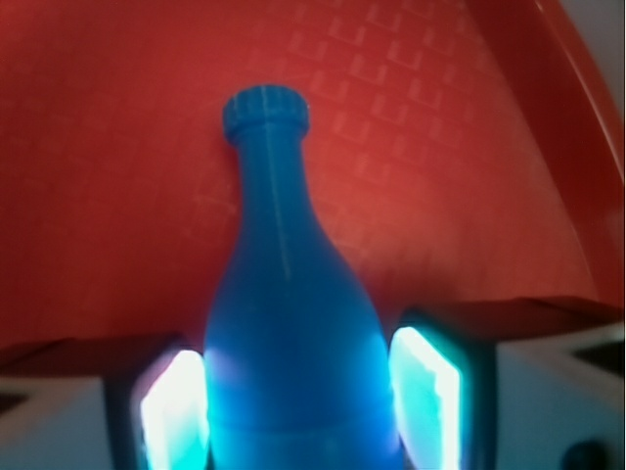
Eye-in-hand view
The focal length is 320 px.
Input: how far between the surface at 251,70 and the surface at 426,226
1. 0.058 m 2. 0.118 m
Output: 1
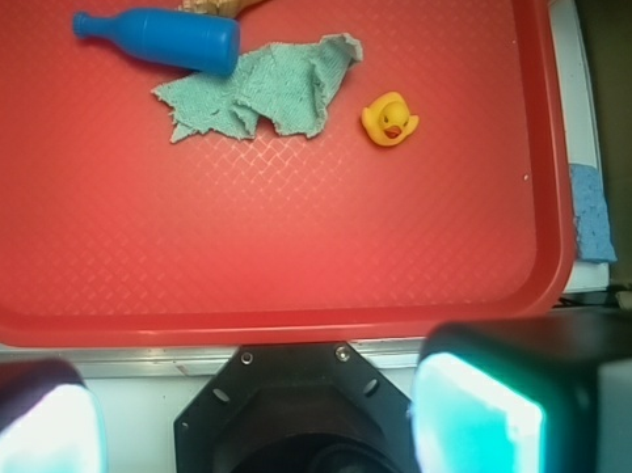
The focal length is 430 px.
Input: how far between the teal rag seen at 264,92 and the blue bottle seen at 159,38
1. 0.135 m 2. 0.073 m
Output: 2
